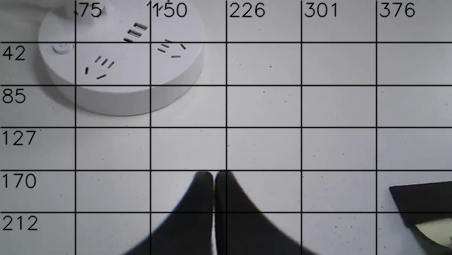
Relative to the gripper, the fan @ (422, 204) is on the right.
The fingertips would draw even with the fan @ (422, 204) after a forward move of 0.120 m.
